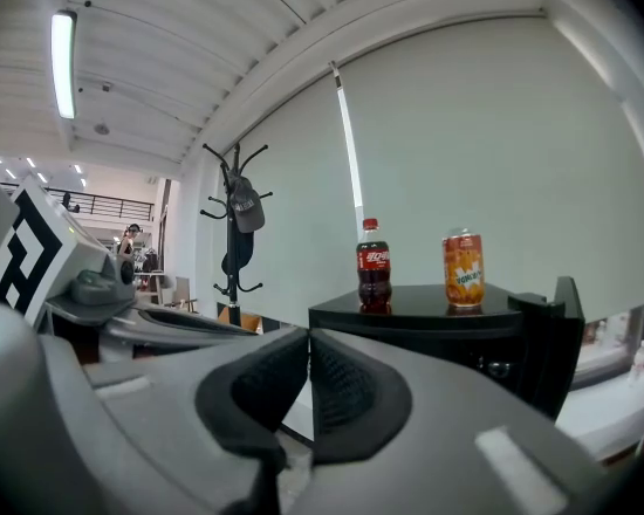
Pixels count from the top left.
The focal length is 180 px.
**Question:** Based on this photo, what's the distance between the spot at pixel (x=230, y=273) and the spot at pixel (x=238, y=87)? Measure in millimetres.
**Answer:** 1822 millimeters

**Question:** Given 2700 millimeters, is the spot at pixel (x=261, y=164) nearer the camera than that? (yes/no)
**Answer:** Yes

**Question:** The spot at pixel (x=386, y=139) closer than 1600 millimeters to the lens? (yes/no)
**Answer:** Yes

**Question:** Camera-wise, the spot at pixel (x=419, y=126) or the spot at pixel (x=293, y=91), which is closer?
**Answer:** The spot at pixel (x=419, y=126)

